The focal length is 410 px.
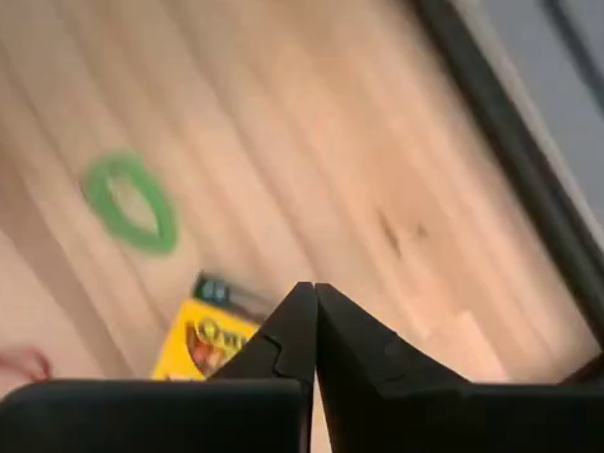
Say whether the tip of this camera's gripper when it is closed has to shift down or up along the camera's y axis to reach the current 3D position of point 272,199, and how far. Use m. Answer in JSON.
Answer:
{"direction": "up", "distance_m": 0.035}

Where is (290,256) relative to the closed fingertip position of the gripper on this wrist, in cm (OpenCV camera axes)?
(-1.2, -0.2, 12.5)

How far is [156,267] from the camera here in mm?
221

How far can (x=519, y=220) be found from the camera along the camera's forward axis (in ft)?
0.854

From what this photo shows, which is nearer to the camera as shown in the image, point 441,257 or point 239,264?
point 239,264

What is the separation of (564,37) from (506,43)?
0.043m

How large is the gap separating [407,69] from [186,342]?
204mm

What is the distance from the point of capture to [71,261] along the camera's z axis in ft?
0.700

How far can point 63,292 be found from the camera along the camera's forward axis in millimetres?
212

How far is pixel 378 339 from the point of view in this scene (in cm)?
7.3

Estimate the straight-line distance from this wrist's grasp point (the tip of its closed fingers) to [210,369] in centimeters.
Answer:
11.5

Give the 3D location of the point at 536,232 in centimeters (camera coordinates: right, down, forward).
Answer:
(14.7, 0.4, 26.2)

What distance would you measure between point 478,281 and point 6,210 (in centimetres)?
27.2

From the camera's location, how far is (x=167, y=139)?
8.93 inches

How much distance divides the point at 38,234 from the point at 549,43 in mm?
335

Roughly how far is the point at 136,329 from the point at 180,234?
2.22 inches

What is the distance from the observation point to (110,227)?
0.218m

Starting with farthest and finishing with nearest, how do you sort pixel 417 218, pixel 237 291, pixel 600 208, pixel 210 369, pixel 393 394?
pixel 600 208 → pixel 417 218 → pixel 237 291 → pixel 210 369 → pixel 393 394

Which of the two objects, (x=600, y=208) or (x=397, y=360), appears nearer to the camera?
(x=397, y=360)

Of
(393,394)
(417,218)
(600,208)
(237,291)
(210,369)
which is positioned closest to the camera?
(393,394)

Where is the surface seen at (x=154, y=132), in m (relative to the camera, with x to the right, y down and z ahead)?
(-0.084, -0.053, 0.226)

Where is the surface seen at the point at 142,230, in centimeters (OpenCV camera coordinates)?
(-8.8, 0.2, 22.1)

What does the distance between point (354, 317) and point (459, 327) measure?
0.625 ft

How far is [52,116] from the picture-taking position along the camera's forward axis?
217mm

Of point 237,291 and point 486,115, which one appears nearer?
point 237,291

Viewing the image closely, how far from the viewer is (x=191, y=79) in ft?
0.759

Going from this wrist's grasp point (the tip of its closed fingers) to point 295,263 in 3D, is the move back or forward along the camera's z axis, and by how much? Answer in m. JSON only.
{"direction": "forward", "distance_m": 0.125}
